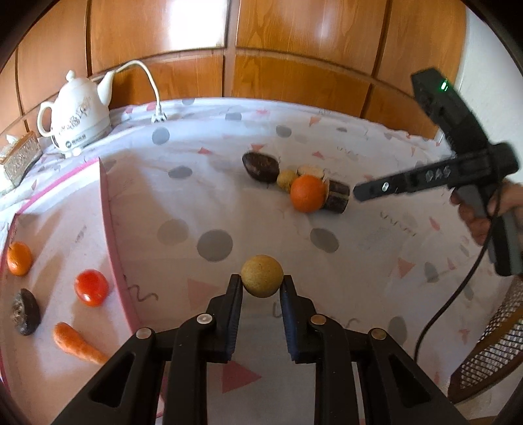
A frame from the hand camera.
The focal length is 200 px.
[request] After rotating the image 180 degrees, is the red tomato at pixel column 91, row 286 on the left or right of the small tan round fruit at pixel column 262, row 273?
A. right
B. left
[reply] A. right
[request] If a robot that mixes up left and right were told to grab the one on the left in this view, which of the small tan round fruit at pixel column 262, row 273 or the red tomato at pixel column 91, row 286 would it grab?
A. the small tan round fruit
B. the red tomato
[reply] A. the small tan round fruit
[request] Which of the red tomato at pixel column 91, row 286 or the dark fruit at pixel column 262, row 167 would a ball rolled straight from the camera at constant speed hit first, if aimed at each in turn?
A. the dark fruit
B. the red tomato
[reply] B. the red tomato
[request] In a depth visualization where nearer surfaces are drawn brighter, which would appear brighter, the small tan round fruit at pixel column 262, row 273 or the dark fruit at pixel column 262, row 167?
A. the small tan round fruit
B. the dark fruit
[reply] A. the small tan round fruit
